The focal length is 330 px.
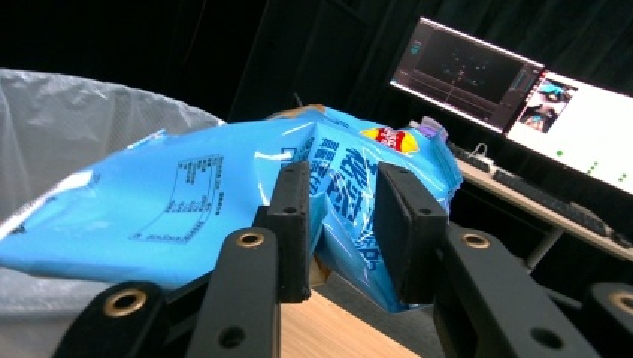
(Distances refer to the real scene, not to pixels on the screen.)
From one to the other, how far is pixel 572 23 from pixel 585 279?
1.286 meters

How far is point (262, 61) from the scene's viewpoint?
127.2 cm

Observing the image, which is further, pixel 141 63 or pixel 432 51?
pixel 432 51

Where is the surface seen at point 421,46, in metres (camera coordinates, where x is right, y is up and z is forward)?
(0.523, 0.652, 1.598)

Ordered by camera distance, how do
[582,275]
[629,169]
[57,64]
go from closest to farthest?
[57,64]
[629,169]
[582,275]

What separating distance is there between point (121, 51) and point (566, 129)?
1810 millimetres

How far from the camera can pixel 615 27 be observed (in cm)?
139.9

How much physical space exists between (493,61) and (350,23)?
2.359 ft

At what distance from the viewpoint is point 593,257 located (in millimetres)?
1652

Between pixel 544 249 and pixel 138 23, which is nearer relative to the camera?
pixel 138 23

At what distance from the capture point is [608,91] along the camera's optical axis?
130.7 centimetres

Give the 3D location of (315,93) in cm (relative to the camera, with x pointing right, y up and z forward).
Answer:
(-0.1, 45.6, 173.1)

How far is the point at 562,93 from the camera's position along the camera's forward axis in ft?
4.573

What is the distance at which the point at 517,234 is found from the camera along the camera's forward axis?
167.0 centimetres

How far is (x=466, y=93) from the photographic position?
5.131 ft

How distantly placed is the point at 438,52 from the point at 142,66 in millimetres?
1316

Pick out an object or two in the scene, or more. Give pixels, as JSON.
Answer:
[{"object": "bin liner", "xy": [60, 105]}, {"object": "chip bag", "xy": [185, 202]}]

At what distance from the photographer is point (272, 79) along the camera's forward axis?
1.380 m
